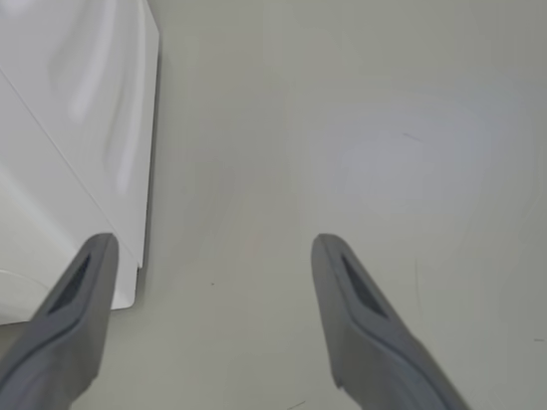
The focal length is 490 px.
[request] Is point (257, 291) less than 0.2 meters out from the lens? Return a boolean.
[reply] false
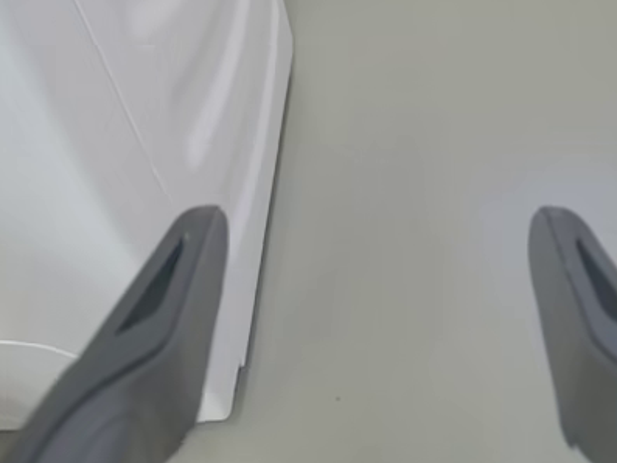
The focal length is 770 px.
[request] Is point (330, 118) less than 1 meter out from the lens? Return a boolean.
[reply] true
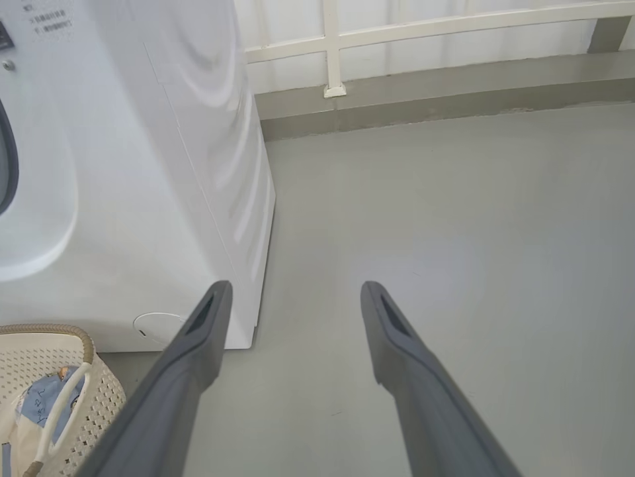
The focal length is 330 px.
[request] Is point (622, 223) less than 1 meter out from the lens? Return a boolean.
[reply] true
